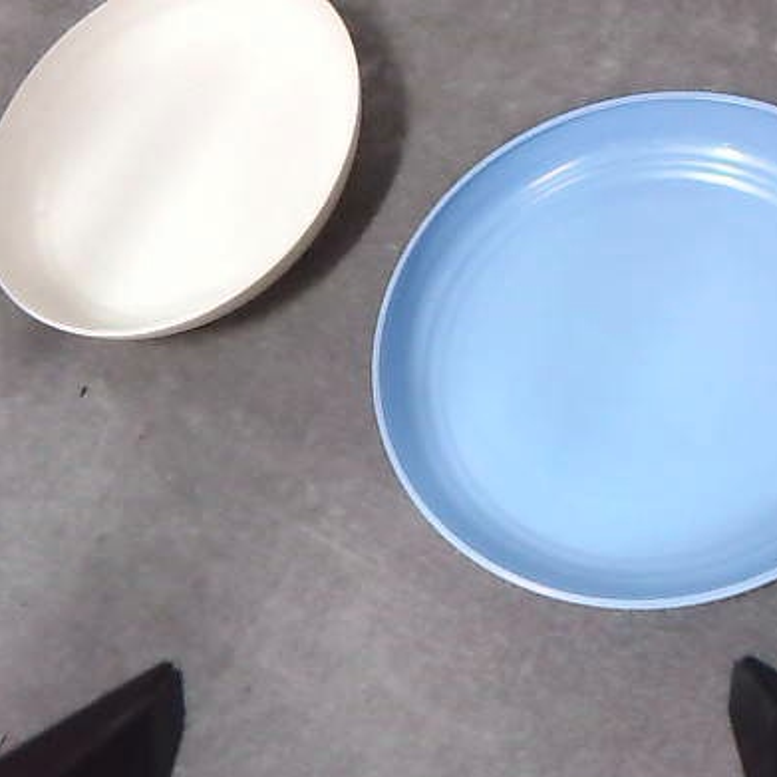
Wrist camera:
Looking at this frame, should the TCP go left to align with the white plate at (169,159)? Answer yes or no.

Yes.

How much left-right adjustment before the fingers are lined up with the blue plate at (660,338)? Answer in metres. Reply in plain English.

The TCP must translate sideways to align with the blue plate at (660,338), by 0.08 metres right.

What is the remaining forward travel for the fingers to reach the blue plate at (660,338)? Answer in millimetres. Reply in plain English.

Depth-wise, along the approach, the blue plate at (660,338) lies in front of the fingers by 231 millimetres.

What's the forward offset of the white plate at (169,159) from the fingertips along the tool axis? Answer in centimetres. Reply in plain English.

The axial distance from the jaws to the white plate at (169,159) is 36 centimetres.

